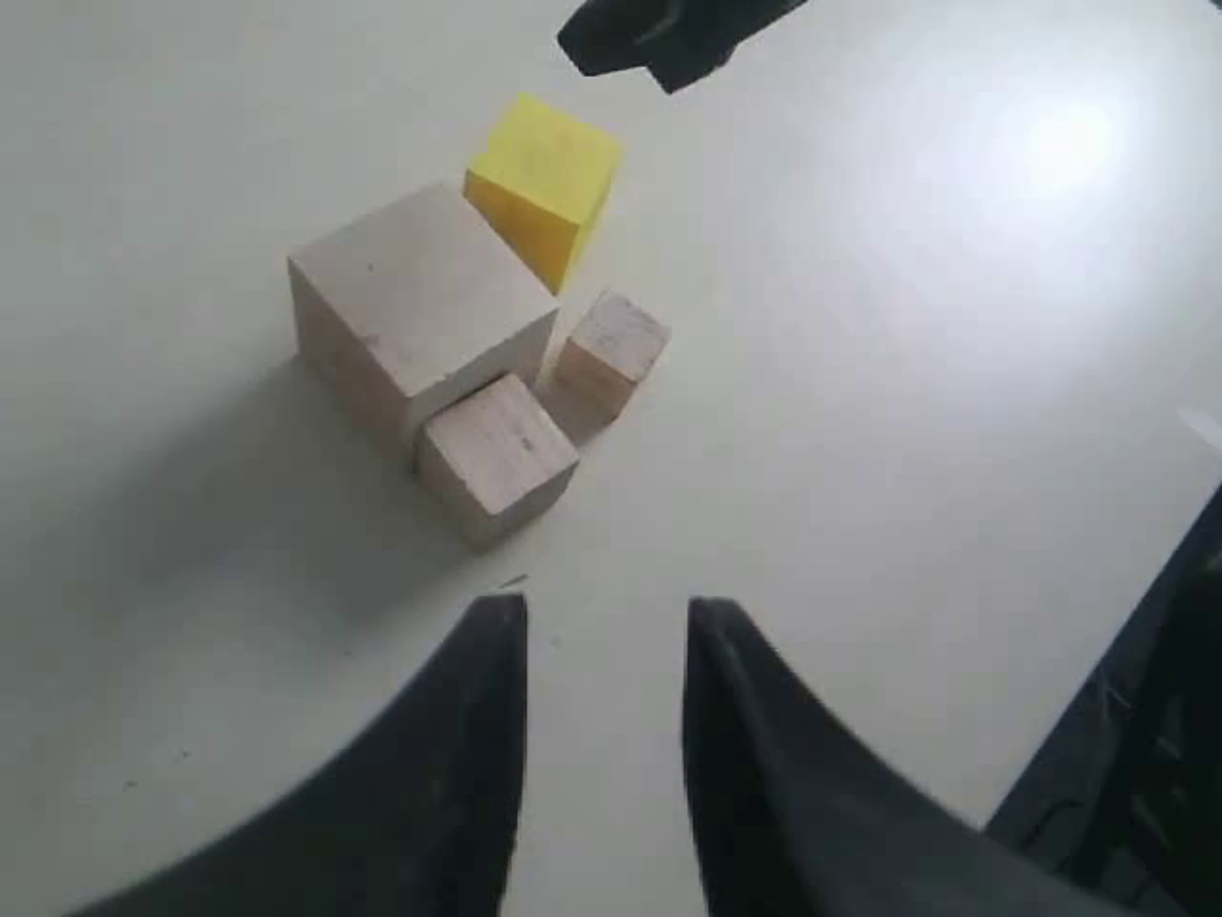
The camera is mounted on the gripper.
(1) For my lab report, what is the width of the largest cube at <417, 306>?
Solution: Approx. 10.3 centimetres.
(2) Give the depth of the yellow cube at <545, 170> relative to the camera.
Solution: Approx. 45.4 centimetres.
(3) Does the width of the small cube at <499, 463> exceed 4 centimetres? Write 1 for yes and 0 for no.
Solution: 1
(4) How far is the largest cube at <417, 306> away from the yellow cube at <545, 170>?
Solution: Approx. 11.2 centimetres.
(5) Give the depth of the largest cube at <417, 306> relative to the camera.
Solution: Approx. 38.4 centimetres.
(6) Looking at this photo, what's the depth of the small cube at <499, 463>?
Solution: Approx. 39.6 centimetres.
